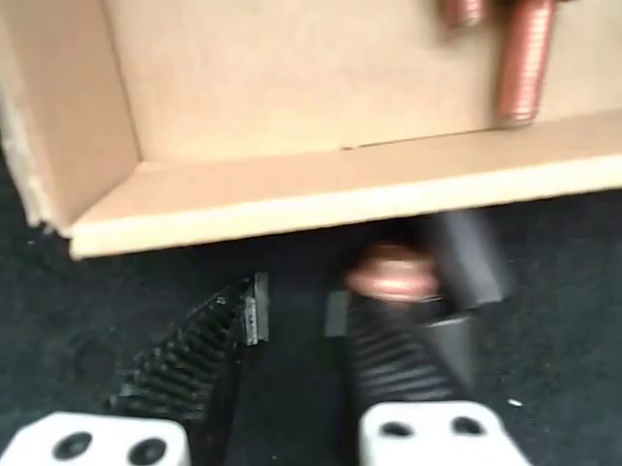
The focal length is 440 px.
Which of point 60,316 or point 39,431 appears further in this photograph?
point 60,316

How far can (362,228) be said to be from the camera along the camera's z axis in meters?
0.111

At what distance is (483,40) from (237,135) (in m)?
0.059

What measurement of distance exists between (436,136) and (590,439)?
0.110 m

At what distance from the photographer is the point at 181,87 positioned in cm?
9.9

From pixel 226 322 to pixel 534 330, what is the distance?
0.084 m

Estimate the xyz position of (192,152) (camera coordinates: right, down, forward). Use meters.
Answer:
(-0.025, -0.018, 0.103)

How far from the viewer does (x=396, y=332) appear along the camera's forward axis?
97 millimetres

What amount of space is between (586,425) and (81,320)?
0.493ft

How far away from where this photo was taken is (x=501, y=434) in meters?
0.073

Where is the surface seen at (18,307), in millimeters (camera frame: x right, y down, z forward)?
(-71, 20, 112)

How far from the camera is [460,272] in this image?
0.107 meters

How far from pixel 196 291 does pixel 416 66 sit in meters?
0.076

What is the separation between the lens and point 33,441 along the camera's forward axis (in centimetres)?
7.2

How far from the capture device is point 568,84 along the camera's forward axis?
0.336 ft

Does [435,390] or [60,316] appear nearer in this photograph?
[435,390]

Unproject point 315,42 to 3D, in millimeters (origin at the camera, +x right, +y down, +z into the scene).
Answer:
(3, -41, 98)

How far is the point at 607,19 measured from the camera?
0.098 m

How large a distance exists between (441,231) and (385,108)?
32 millimetres

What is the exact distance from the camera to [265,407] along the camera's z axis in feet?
0.416
